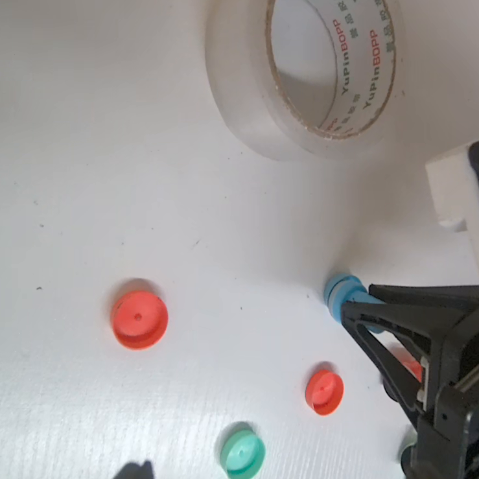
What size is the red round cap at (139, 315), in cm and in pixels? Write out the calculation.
True size ≈ 2.7 cm
Edges: (139, 290), (139, 349)
Size in the image = 349 - 290 = 59 px
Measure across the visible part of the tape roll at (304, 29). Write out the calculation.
True size ≈ 9.9 cm
Edges: (207, 37), (400, 37)
Size in the image = 400 - 207 = 193 px
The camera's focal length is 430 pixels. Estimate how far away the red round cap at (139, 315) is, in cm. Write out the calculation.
Distance from the camera = focal length × true size / size in the image = 430 × 2.7 / 59 = 19.7 cm
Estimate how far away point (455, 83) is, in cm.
32.4
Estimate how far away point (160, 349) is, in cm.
22.3
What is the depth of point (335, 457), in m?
0.300
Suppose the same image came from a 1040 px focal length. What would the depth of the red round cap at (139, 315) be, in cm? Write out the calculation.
Distance from the camera = focal length × true size / size in the image = 1040 × 2.7 / 59 = 47.6 cm
